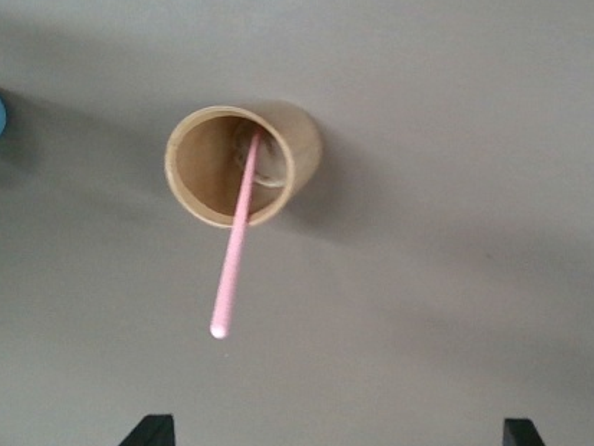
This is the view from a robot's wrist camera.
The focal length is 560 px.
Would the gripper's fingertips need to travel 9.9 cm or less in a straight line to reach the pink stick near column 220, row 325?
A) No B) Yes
A)
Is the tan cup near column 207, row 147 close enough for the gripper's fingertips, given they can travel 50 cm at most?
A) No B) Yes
B)
